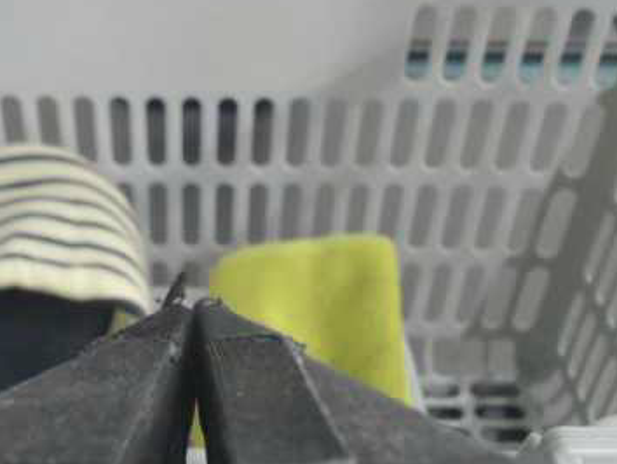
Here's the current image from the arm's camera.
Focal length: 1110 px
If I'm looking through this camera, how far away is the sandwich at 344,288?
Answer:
I don't see a sandwich.
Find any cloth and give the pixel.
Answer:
316,306
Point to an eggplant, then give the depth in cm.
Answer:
I can't see the eggplant here.
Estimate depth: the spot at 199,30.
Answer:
around 46.0 centimeters
